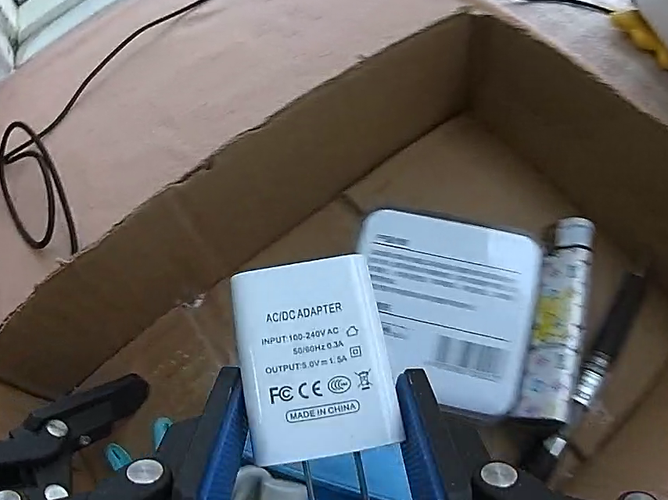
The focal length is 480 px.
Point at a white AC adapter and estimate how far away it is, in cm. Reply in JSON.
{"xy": [316, 372], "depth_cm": 10.4}
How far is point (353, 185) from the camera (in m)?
0.218
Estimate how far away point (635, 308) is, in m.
0.161
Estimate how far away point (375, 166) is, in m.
0.220
